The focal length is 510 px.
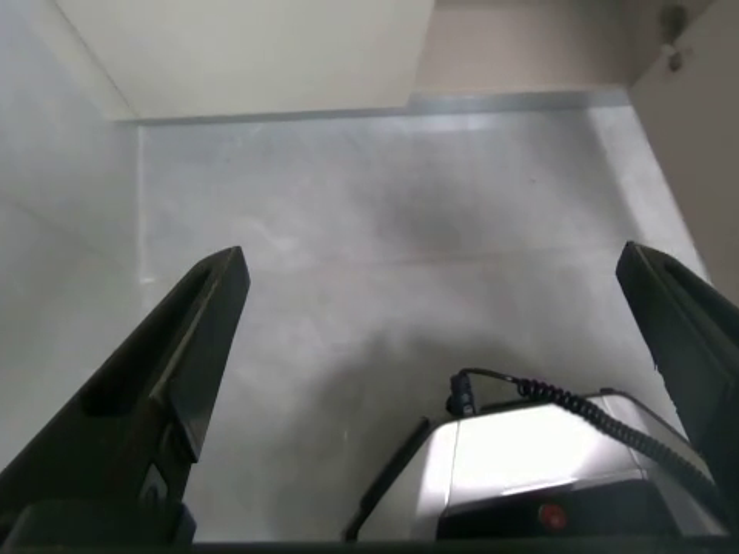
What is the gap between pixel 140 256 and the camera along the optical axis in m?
0.819

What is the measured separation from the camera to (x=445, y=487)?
53.2 centimetres

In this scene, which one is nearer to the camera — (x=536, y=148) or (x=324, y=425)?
(x=324, y=425)

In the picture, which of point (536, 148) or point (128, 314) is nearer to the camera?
point (128, 314)

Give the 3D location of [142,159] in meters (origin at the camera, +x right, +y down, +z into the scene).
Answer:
(-0.380, -0.197, 0.858)

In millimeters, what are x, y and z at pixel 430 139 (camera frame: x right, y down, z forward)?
(112, -253, 916)

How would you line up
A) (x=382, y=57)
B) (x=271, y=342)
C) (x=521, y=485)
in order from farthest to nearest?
(x=271, y=342) → (x=382, y=57) → (x=521, y=485)

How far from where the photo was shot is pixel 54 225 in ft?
1.935

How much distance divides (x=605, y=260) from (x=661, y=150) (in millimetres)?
210

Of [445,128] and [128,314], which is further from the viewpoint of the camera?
[445,128]

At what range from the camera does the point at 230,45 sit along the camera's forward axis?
2.019ft

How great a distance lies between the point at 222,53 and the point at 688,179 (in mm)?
703

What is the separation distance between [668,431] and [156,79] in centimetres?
78.0

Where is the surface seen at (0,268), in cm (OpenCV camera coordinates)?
(-35.3, -0.8, 49.3)

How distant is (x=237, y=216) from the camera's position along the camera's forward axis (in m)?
0.853

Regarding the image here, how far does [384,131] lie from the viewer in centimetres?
91.0

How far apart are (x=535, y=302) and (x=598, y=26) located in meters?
0.496

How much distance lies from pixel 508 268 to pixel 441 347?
0.189 m

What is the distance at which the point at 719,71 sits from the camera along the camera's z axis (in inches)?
25.62

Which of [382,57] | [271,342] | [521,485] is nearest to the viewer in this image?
[521,485]

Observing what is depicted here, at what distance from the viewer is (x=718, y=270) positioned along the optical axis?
73.2 cm

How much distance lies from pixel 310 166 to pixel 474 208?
30.2 centimetres

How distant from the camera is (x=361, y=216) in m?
0.871
